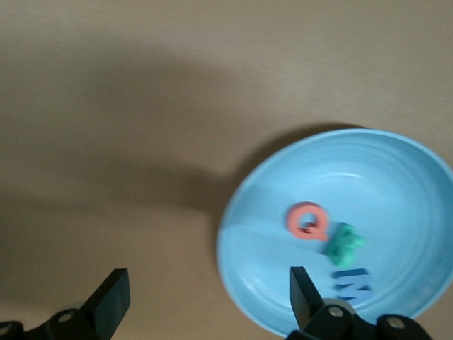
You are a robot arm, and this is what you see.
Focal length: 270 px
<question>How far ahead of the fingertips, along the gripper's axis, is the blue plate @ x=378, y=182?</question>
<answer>The blue plate @ x=378, y=182 is 6.2 centimeters ahead.</answer>
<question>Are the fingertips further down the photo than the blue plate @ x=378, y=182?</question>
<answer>Yes.</answer>
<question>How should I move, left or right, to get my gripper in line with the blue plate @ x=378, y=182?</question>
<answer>It's right for the blue plate @ x=378, y=182.</answer>
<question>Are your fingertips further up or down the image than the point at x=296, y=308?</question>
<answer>In the image, the fingertips appear further up.</answer>
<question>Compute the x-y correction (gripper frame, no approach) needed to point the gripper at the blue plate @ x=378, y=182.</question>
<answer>Move 13.4 centimeters to the right and 4.4 centimeters up.</answer>
